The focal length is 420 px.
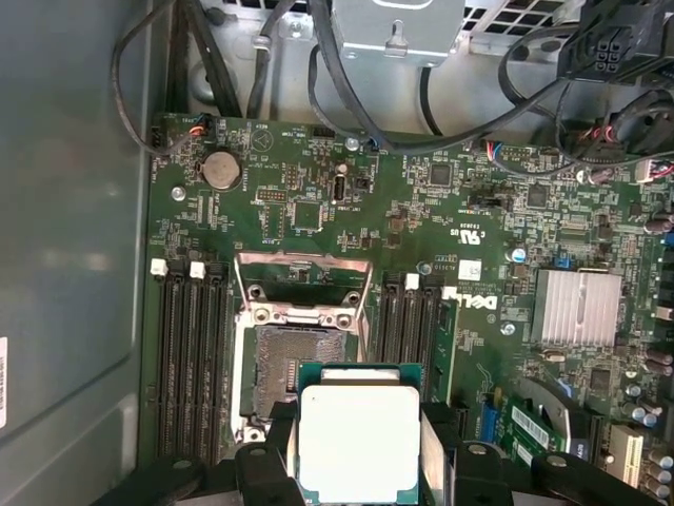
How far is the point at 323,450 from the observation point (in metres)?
0.14

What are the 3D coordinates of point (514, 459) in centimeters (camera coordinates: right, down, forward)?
(9.3, 10.6, 21.7)

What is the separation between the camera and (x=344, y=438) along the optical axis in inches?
5.67

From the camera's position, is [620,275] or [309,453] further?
[620,275]

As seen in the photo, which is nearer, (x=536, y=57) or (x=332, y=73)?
(x=332, y=73)

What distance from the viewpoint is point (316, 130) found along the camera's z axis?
233 mm

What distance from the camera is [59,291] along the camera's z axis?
0.16 meters

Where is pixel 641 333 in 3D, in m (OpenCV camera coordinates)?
(0.187, 0.046, 0.253)

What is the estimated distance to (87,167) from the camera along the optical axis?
0.18 meters

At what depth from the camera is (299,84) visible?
24.9 cm

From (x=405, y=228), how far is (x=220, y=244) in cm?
10.7

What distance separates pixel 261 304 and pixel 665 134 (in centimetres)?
25.4

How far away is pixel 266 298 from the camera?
241 mm

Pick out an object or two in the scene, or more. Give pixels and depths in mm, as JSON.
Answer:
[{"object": "silver heatsink", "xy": [574, 308], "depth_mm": 239}, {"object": "open socket", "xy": [284, 364], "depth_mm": 241}, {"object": "cpu", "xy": [357, 441], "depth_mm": 144}, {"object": "motherboard", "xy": [316, 211], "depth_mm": 240}]

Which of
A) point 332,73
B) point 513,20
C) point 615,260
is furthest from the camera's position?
point 615,260

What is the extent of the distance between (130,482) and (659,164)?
29.8cm

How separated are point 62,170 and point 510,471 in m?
0.18

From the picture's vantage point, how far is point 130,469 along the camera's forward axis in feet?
0.80
